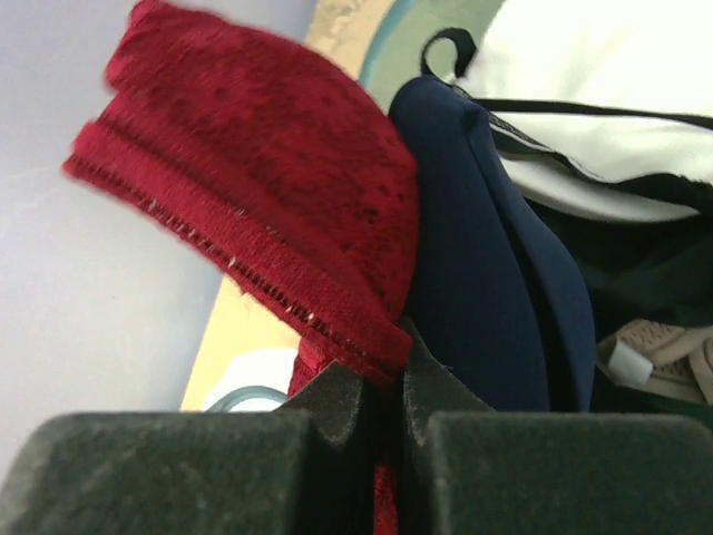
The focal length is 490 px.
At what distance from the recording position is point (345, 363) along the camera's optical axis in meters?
0.094

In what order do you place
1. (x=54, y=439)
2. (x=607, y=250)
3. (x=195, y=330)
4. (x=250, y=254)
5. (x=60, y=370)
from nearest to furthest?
(x=54, y=439) < (x=250, y=254) < (x=607, y=250) < (x=60, y=370) < (x=195, y=330)

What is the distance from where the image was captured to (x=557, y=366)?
11.8cm

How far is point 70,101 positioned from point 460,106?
45.1cm

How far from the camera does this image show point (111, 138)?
0.296ft

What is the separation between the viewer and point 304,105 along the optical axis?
105 millimetres

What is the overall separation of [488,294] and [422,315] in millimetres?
17

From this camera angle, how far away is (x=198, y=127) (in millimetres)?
95

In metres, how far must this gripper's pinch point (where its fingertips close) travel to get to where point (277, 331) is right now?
0.339

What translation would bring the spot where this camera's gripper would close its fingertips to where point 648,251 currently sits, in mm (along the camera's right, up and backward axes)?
(108, 24, -36)

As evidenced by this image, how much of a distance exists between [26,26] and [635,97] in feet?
1.542

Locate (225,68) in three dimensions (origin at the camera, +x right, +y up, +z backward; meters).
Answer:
(-0.027, 0.041, -0.102)

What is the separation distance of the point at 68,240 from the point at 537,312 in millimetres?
510

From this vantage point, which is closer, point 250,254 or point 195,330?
point 250,254

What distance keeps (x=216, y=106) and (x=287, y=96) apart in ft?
0.050

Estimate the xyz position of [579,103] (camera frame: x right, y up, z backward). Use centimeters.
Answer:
(8.8, 6.5, -18.5)

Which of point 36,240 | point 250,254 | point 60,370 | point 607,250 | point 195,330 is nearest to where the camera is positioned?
point 250,254

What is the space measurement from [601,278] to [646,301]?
0.063 feet

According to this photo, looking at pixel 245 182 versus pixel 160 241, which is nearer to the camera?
pixel 245 182

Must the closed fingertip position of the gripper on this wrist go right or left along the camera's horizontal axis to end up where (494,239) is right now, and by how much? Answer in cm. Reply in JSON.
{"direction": "right", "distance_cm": 2.4}

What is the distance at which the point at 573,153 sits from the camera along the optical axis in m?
0.188

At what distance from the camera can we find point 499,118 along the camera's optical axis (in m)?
0.200

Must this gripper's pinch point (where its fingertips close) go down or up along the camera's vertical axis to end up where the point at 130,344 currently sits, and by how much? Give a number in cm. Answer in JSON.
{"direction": "down", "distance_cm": 7.4}

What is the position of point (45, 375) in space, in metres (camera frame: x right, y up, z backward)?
(-0.335, -0.116, -0.541)

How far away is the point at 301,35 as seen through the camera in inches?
21.41

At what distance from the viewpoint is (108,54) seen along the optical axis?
0.460 meters

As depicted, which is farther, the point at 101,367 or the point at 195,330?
the point at 195,330
